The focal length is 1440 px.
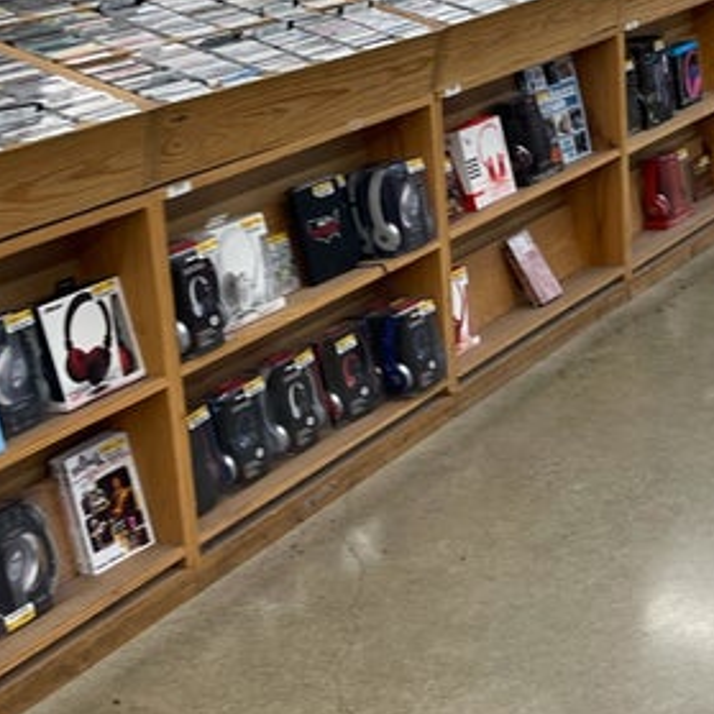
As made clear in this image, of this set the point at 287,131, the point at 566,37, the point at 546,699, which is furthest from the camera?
the point at 566,37

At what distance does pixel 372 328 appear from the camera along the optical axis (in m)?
4.07

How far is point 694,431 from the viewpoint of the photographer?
4.04m

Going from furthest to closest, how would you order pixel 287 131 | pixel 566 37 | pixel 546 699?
pixel 566 37 → pixel 287 131 → pixel 546 699

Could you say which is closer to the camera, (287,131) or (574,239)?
(287,131)

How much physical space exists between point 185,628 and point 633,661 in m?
0.99

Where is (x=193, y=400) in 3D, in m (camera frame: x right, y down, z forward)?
(-0.40, 0.10, 3.61)

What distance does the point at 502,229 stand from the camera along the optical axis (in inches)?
185

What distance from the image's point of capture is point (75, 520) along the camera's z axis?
3253mm

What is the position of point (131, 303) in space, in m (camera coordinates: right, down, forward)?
(-0.50, -0.12, 3.23)

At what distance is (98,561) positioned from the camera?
329 cm

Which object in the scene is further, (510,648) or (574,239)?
(574,239)

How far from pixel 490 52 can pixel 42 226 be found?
170cm

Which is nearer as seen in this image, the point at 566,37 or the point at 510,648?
the point at 510,648

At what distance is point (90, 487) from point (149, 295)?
45cm

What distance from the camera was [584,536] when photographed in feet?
11.6

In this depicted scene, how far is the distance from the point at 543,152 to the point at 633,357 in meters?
0.71

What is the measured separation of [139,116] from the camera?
3.00 meters

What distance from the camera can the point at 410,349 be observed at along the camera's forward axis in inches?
160

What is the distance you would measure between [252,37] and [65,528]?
4.09 feet

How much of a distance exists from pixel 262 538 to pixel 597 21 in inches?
83.0

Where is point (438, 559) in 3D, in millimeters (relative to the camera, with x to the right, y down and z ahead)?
(197, 478, 3504)

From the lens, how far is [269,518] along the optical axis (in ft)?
11.8
